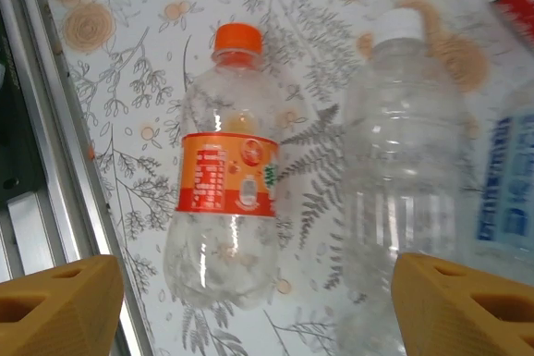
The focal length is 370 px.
Operator: If the camera photo were rotated 180 degrees, which side of the white cap seen at (398, 22) would the blue-capped bottle seen at (511, 246) appear on: left or right?
Robot: Left
Operator: Scanning sideways across the image, starting from which edge, right or left, would the white cap seen at (398, 22) turn up later?
Robot: Left
